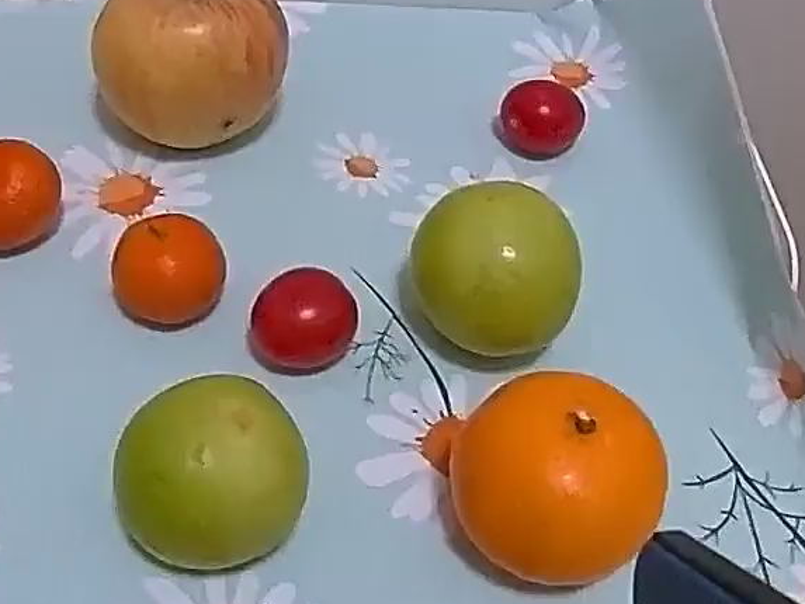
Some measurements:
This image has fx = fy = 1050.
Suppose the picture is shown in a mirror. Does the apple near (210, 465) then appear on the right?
yes
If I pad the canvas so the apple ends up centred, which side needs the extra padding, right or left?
left
